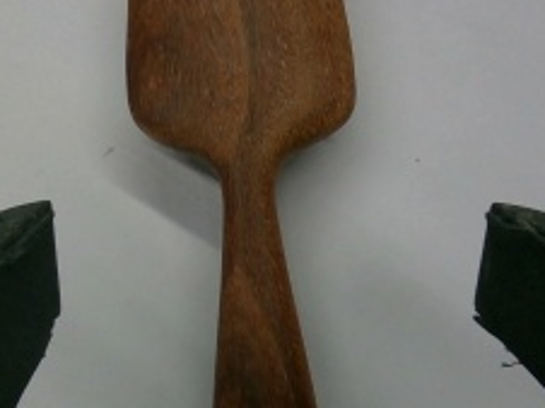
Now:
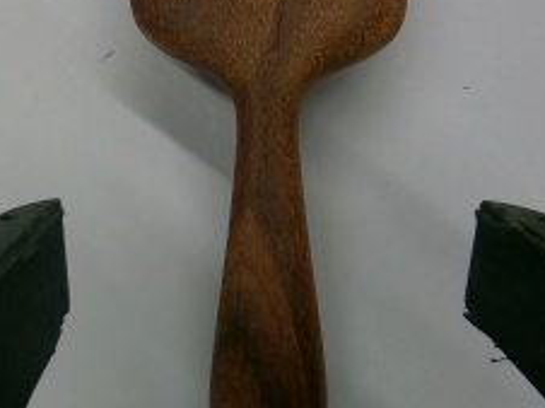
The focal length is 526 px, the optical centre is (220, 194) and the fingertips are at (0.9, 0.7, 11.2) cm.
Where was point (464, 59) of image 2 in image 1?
[412, 137]
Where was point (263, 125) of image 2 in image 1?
[244, 194]
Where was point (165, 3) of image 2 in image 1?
[157, 102]
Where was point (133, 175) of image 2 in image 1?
[133, 250]
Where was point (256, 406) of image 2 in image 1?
out of view
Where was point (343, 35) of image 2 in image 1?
[305, 118]
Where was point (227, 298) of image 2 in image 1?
[223, 345]
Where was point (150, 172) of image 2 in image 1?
[148, 247]
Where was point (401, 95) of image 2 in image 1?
[362, 169]
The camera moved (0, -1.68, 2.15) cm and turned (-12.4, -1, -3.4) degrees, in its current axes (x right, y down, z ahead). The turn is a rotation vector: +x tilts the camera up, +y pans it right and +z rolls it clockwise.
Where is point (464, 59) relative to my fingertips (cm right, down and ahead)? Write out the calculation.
Match in image 1: (412, 137)
Lens distortion: small
Corrected for the turn = (412, 137) rotated by (12.4, 1, 3.4) degrees = (438, 29)
Disparity in y = 29 − 59 = -30 px
Pixels from centre = 29 − 194 = -165 px
Depth = (focal length × move down − pixels from centre × move ahead) ÷ disparity = (526 × (-1.68) − (-165) × 2.15) ÷ (-30) = (-883.68 − (-354.75)) ÷ (-30) = -528.93 ÷ (-30) = 17.6 cm
Right of the camera = (x − centre x) × depth ÷ focal length = (464 − 220) × 17.6 ÷ 526 = 8.2 cm
Down from the camera = (y − centre y) × depth ÷ focal length = (59 − 194) × 17.6 ÷ 526 = -4.5 cm
Offset = (right, down, depth) − fingertips = (8.2, -4.5, 17.6) − (0.9, 0.7, 11.2) = (7.3, -5.2, 6.4) cm
Between the fingers? no
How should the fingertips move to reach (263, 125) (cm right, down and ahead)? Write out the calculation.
Match in image 1: (244, 194)
Lens distortion: small
Corrected for the turn = (244, 194) rotated by (12.4, 1, 3.4) degrees = (257, 80)
Disparity in y = 80 − 125 = -45 px
Pixels from centre = 80 − 194 = -114 px
Depth = (focal length × move down − pixels from centre × move ahead) ÷ disparity = (526 × (-1.68) − (-114) × 2.15) ÷ (-45) = (-883.68 − (-245.1)) ÷ (-45) = -638.58 ÷ (-45) = 14.2 cm
Right of the camera = (x − centre x) × depth ÷ focal length = (263 − 220) × 14.2 ÷ 526 = 1.2 cm
Down from the camera = (y − centre y) × depth ÷ focal length = (125 − 194) × 14.2 ÷ 526 = -1.9 cm
Offset = (right, down, depth) − fingertips = (1.2, -1.9, 14.2) − (0.9, 0.7, 11.2) = (0.3, -2.6, 3.0) cm
Between the fingers? no
